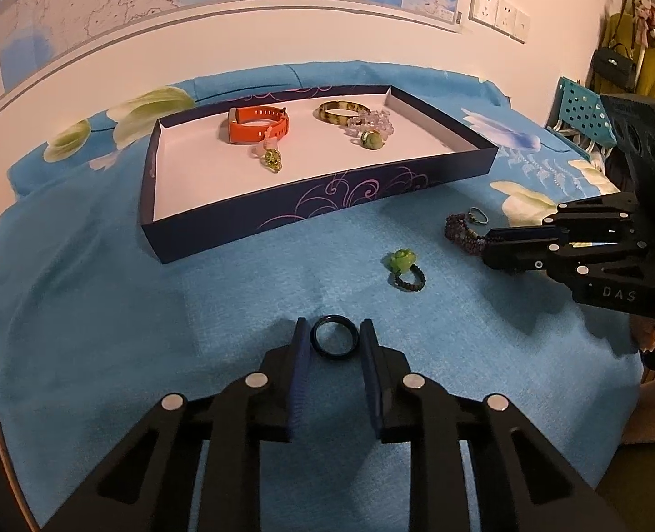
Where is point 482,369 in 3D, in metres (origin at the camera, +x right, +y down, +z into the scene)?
(0.078, 0.053, 0.118)

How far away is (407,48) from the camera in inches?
14.45

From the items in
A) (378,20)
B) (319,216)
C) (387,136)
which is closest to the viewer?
(319,216)

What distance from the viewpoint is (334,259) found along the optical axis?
15.8 cm

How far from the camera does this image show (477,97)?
468 millimetres

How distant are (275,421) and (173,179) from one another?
0.207 metres

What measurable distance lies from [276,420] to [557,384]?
152 millimetres

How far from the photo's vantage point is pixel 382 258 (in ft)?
0.528

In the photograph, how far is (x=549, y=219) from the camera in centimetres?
14.7

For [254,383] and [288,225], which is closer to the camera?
[254,383]

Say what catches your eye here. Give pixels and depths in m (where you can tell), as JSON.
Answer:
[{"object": "blue perforated basket", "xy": [581, 111]}, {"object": "green-stone ring", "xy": [404, 268]}, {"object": "bangle", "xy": [340, 111]}, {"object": "orange watch", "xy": [258, 124]}, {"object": "blue flowered cloth", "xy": [103, 306], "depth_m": 0.124}, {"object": "navy tray", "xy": [331, 195], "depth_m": 0.171}]

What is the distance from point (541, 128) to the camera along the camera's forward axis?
39.9 centimetres

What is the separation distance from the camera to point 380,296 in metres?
0.144

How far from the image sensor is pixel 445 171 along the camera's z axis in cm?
20.4

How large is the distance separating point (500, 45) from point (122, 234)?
776 millimetres

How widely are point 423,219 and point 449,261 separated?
0.127 feet

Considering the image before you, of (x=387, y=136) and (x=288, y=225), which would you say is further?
(x=387, y=136)

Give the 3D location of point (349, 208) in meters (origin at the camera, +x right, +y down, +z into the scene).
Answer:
(0.015, -0.039, 0.187)
